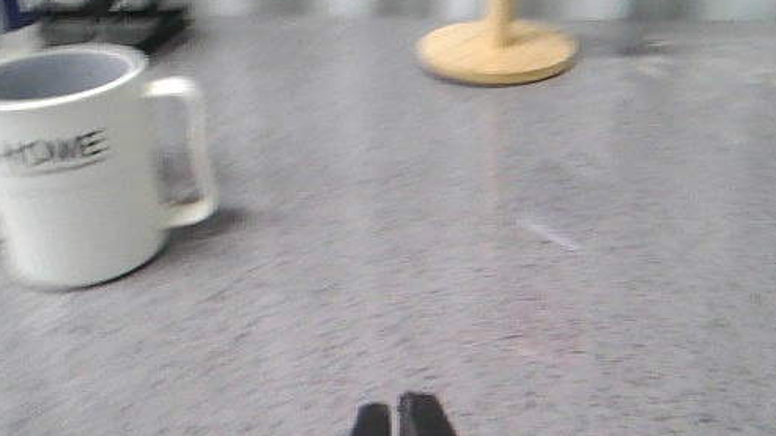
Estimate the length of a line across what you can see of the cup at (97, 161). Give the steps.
Actual span ≈ 11.8 cm
Endpoints: (56, 47), (136, 269)
Span in the image = √((136 - 56)² + (269 - 47)²) = 236 px
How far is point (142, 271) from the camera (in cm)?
39.1
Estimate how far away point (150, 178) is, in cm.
38.8
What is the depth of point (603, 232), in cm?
40.5
